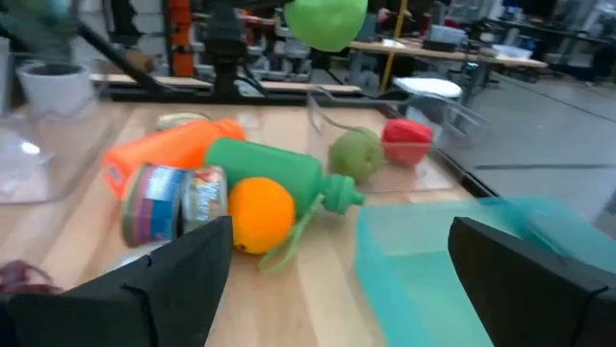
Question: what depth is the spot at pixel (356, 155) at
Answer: 41.5 cm or so.

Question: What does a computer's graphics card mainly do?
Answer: Renders images for the display

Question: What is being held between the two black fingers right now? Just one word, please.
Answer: Nothing

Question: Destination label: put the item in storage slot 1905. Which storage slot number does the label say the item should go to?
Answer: Slot 1905

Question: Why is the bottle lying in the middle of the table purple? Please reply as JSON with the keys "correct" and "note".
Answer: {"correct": false, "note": "The bottle lying in the middle of the table is green, not purple."}

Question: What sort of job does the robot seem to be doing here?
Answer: Sorting tabletop items into bins

